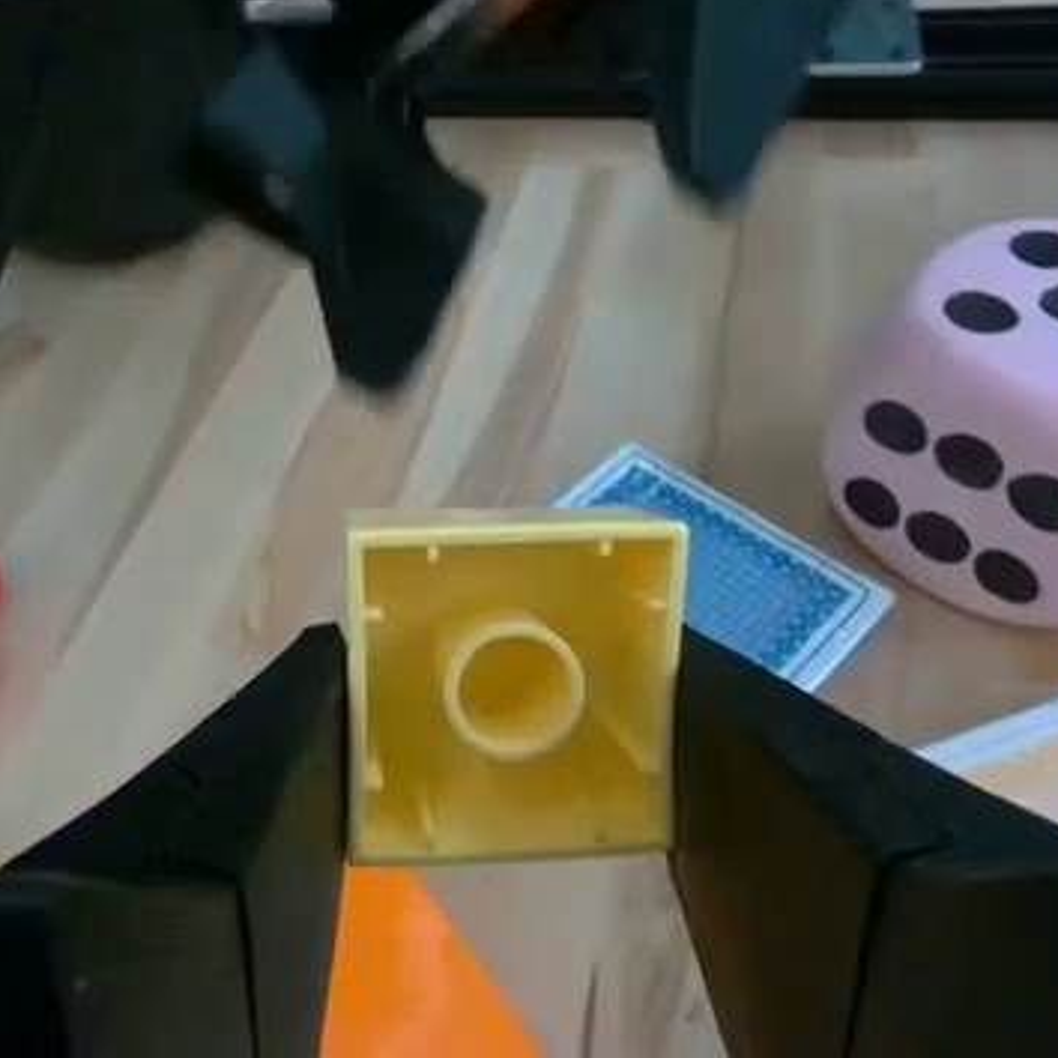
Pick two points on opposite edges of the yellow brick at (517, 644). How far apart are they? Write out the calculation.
True size: about 3.4 cm
Endpoints: (516, 513), (520, 859)
Apparent size = sqrt((520 - 516)^2 + (859 - 513)^2) = 346 px
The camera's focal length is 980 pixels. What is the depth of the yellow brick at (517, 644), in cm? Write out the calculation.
Depth = focal length * true size / apparent size = 980 * 3.4 / 346 = 9.6 cm
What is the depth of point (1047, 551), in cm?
23.3
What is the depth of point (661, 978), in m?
0.220
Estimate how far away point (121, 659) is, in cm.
30.1
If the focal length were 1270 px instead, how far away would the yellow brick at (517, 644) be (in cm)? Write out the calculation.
Depth = focal length * true size / apparent size = 1270 * 3.4 / 346 = 12.5 cm
